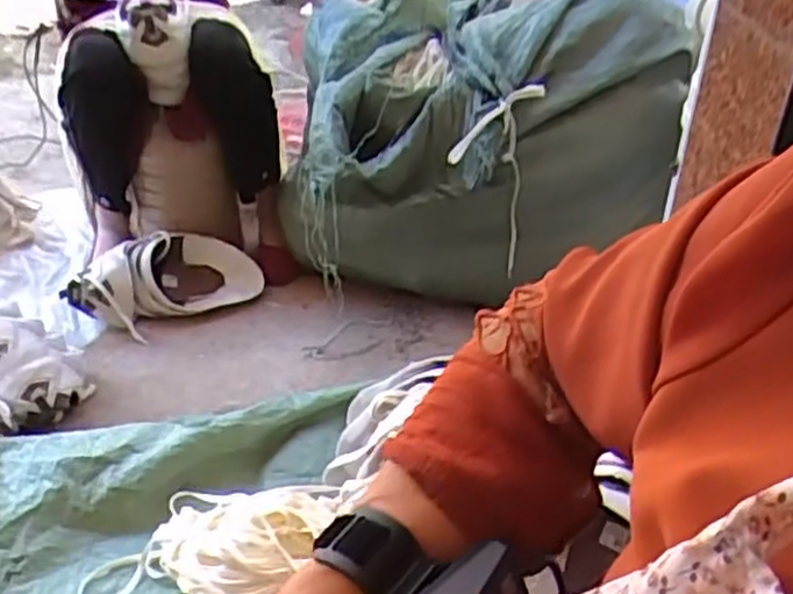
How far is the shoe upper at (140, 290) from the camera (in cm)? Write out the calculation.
Edge pixels: (81, 312), (243, 251)
Actual size ~ 34.0 cm
Apparent size = sqrt((243 - 81)**2 + (312 - 251)**2) = 173 px
Focal length ~ 830 px
Depth = focal length * actual size / apparent size = 830 * 34.0 / 173 = 163.1 cm
